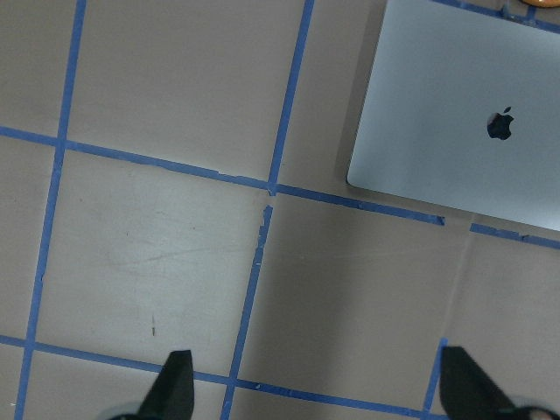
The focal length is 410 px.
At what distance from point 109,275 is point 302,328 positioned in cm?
23.5

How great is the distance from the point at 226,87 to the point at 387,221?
236mm

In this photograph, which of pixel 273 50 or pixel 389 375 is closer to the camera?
pixel 273 50

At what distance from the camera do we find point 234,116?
45.1 cm

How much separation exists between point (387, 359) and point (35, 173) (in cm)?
46.6

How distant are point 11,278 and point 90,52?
274 mm

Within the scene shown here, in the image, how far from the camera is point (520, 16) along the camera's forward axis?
44.3cm

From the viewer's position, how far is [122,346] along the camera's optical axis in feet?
1.606

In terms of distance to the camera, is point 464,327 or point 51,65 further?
point 464,327

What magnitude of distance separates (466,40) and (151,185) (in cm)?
38.0

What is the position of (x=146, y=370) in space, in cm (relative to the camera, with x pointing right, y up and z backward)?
(-16.9, -19.4, -49.1)

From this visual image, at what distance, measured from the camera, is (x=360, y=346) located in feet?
1.645

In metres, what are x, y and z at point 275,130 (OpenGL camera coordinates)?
(-0.013, 0.087, -0.455)

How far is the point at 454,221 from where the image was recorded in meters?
0.477

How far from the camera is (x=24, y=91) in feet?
1.446

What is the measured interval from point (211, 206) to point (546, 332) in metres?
0.441

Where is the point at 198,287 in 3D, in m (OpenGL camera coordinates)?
(-0.104, -0.092, -0.481)

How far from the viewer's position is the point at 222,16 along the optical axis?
43.3cm

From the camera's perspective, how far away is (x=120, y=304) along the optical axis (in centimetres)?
48.1

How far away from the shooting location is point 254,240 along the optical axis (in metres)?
0.475
